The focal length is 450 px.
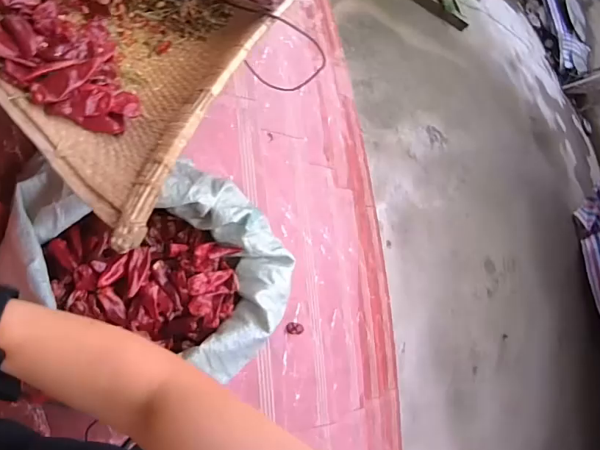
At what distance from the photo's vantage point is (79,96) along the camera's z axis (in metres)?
0.50

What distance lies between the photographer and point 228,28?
0.73 metres

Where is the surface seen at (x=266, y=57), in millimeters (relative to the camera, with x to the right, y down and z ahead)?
(-116, -631, 1624)

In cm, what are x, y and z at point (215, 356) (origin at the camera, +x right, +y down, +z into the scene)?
(-13.3, 21.6, 71.0)

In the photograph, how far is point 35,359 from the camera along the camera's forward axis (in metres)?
0.26

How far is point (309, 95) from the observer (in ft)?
6.34

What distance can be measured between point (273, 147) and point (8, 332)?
1324mm

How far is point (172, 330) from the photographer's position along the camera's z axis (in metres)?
0.74

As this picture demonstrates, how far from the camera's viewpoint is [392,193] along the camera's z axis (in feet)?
9.68

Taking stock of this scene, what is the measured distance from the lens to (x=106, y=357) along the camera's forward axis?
0.892ft

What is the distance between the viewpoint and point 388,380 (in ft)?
6.99

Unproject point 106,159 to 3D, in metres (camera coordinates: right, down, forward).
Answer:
(-0.230, -0.078, 0.504)

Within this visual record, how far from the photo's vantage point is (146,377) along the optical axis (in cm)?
27.6
